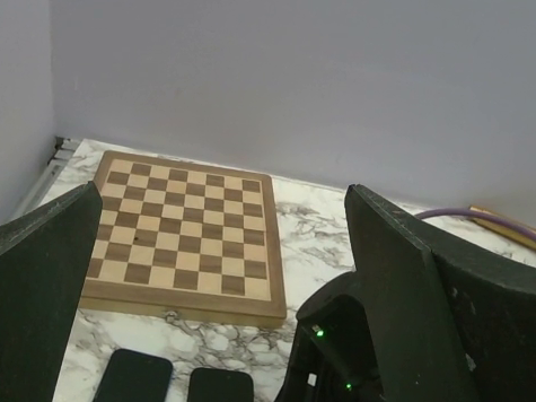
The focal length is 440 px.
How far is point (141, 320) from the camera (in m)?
0.53
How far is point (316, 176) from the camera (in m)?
0.83
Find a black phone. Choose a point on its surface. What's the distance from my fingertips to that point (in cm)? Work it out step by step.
Where the fingertips would meet: pixel (222, 196), depth: about 14.9 cm
Black phone: pixel (213, 386), depth: about 47.4 cm
Ahead = object depth - fingertip depth = 47.4 - 14.9 = 32.5 cm
Right of the fingertips: about -2.3 cm
Down from the fingertips: about 24.7 cm
Distance = sqrt(ahead^2 + right^2 + down^2) = sqrt(32.5^2 + (-2.3)^2 + 24.7^2) = 40.9 cm
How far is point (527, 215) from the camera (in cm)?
84.6
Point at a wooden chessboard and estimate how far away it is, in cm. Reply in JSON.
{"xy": [186, 245], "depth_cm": 61.1}
